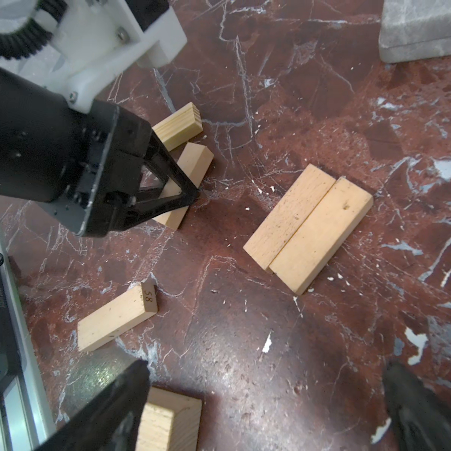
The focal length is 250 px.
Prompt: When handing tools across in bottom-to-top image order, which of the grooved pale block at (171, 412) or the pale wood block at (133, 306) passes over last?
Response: the pale wood block

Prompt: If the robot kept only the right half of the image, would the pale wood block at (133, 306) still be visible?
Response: no

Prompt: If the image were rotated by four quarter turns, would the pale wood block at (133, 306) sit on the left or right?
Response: left

